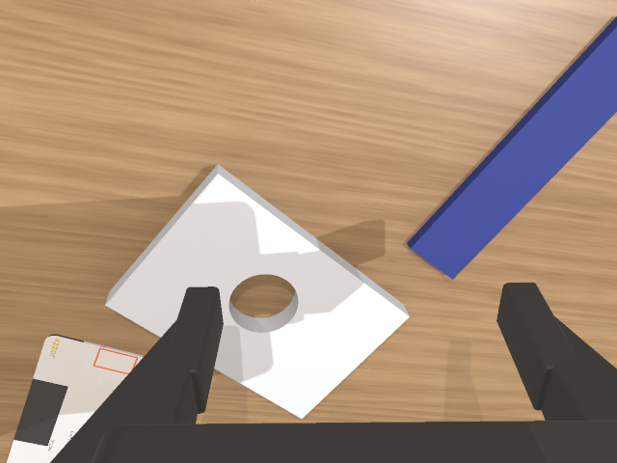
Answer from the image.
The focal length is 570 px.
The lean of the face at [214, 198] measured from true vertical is 90 deg.
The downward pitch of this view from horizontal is 63 deg.
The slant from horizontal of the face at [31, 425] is 0 deg.
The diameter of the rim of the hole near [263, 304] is 2 centimetres.
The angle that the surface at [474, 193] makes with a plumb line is 90 deg.
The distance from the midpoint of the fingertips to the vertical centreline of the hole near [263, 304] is 3 centimetres.
